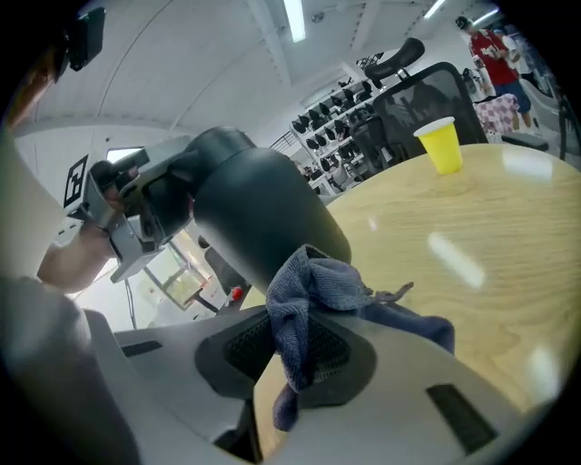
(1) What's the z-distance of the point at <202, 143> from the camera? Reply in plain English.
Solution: The depth of the point at <202, 143> is 11.1 centimeters.
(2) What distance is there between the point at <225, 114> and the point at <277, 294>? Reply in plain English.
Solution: The distance separating the point at <225, 114> and the point at <277, 294> is roughly 342.2 centimeters.
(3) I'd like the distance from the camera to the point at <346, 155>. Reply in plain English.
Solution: The distance between the lens and the point at <346, 155> is 222.0 centimeters.
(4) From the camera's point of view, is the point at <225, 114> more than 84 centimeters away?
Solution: Yes
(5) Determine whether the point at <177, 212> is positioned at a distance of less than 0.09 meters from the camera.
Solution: No
